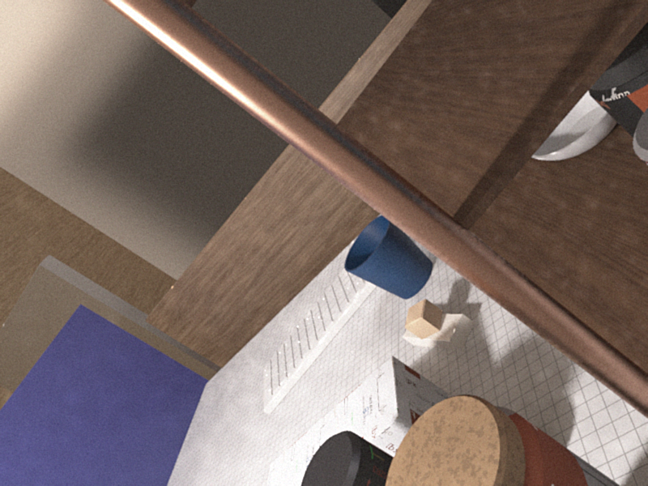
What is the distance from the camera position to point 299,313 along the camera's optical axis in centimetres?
103.2

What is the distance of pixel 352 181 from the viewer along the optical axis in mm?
216

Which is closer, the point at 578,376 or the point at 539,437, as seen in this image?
the point at 539,437

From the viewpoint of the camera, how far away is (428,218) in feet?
0.729

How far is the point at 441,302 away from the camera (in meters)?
0.633

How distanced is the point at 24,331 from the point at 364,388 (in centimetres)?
222.1

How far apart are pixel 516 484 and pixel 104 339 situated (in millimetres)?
1121

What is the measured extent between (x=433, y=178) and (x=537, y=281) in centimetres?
26.5

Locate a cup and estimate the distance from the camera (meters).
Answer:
[389,259], 0.664 meters

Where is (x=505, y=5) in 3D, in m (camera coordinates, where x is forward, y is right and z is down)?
(0.368, 0.121, -0.159)

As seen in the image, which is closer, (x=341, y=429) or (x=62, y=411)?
(x=341, y=429)

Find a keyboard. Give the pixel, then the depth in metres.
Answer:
(313, 336), 0.854 metres

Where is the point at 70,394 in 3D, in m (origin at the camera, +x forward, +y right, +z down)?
(1.066, -0.489, 0.294)

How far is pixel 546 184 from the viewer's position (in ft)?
1.933

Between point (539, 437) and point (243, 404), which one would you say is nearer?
point (539, 437)

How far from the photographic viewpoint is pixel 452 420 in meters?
0.264

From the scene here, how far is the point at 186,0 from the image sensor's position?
0.536 m

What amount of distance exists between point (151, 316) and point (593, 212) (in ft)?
3.477

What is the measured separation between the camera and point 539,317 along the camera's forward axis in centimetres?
24.1

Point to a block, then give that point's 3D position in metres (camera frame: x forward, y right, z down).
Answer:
(424, 319), at (0.556, 0.101, 0.077)
